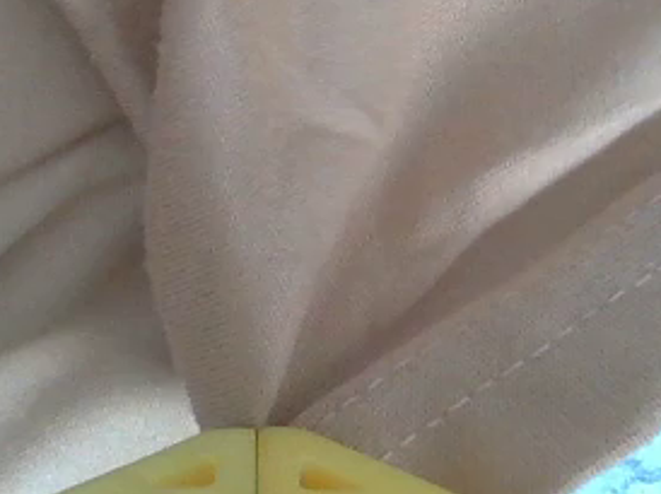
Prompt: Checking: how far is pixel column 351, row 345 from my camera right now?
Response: Around 109 millimeters

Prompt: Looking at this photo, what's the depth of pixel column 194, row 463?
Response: Around 84 millimeters

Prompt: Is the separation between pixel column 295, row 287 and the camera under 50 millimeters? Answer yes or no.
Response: No

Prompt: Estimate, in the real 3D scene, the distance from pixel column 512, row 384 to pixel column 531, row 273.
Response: Around 12 millimeters

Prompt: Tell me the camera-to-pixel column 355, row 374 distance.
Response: Around 108 millimeters

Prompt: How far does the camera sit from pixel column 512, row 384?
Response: Around 107 millimeters

